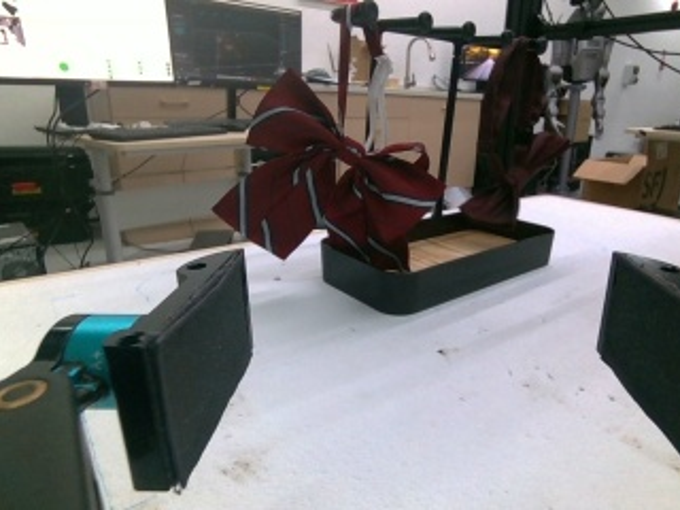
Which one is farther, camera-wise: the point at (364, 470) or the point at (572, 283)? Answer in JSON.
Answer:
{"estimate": "point at (572, 283)"}
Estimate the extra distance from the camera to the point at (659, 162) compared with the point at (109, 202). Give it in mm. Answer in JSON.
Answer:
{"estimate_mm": 370}
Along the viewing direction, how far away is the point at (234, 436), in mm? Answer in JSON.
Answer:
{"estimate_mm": 198}
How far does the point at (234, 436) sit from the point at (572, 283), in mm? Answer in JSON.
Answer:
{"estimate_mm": 289}
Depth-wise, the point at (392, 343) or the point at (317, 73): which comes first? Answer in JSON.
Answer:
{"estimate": "point at (392, 343)"}
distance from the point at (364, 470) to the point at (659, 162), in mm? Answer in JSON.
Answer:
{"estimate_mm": 2503}
